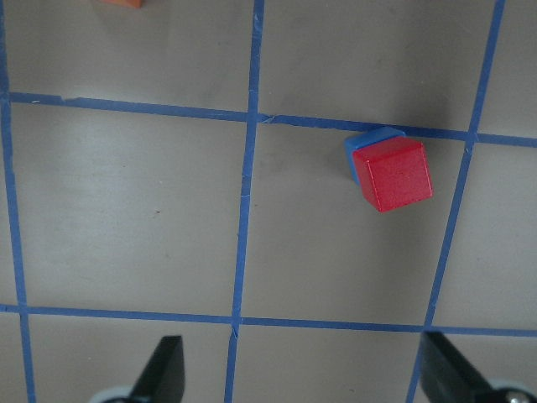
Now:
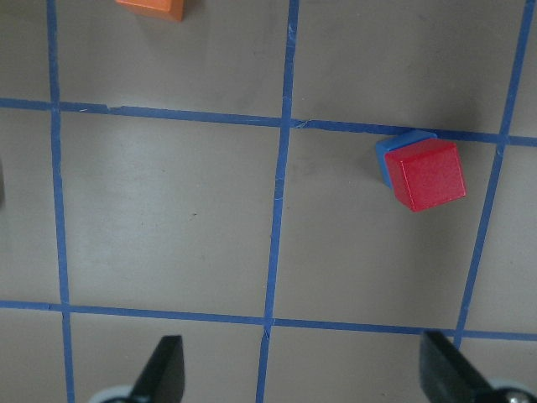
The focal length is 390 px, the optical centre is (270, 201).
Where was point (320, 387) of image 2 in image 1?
[288, 384]
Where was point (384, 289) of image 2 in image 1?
[353, 286]
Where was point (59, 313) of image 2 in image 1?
[17, 315]
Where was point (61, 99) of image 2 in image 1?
[11, 89]
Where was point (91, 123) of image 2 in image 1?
[45, 116]
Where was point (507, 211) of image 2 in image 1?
[474, 208]
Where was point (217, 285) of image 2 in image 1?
[183, 285]
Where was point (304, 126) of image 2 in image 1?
[271, 121]
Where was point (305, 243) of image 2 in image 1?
[273, 241]
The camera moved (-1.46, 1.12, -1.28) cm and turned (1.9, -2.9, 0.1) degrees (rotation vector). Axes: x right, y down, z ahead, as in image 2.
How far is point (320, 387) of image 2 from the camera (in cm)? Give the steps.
In image 1: (288, 384)
Lens distortion: small
Without the rotation = (288, 384) rotated by (-1.9, 2.9, -0.1) degrees = (309, 401)
Disparity in y = 401 − 387 = 14 px
Pixels from centre = 401 − 201 = 200 px
Depth = (focal length × move down − pixels from centre × move ahead) / disparity = (390 × 1.12 − 200 × (-1.28)) / 14 = (436.8 − (-256)) / 14 = 692.8 / 14 = 49.5 cm
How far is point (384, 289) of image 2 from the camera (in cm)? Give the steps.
In image 1: (353, 286)
Lens distortion: small
Without the rotation = (353, 286) rotated by (-1.9, 2.9, -0.1) degrees = (375, 301)
Disparity in y = 301 − 289 = 12 px
Pixels from centre = 301 − 201 = 100 px
Depth = (focal length × move down − pixels from centre × move ahead) / disparity = (390 × 1.12 − 100 × (-1.28)) / 12 = (436.8 − (-128)) / 12 = 564.8 / 12 = 47.1 cm
